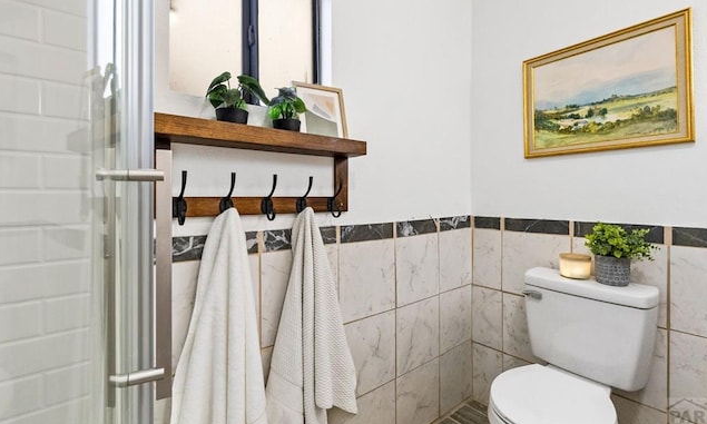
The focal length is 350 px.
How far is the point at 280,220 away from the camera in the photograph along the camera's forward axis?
1127 millimetres

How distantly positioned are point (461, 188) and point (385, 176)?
1.72ft

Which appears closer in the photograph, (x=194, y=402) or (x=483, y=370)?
(x=194, y=402)

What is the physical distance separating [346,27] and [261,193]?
698mm

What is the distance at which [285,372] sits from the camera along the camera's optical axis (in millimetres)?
1043

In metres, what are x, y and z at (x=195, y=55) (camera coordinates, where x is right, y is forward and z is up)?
(-0.49, 1.10, 0.49)

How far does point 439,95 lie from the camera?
64.7 inches

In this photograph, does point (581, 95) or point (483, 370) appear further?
point (483, 370)

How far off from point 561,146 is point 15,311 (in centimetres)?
172

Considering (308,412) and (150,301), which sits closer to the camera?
(150,301)

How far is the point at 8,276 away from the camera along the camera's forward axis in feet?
1.72

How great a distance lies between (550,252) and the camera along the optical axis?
151cm

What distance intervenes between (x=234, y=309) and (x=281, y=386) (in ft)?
1.03

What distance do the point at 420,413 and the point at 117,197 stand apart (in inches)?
58.7

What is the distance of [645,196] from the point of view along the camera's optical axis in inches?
50.4

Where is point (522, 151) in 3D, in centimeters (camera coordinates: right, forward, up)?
(77, 161, 27)

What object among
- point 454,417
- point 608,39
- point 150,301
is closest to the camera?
point 150,301

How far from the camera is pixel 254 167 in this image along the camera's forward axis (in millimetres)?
1078

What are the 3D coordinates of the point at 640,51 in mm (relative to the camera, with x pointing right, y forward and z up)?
(1036, 1281, 579)

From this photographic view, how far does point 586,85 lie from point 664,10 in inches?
12.1

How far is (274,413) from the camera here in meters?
1.05

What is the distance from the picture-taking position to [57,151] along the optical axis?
0.52m

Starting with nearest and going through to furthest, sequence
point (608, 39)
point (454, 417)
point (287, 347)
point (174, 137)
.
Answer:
point (174, 137) < point (287, 347) < point (608, 39) < point (454, 417)
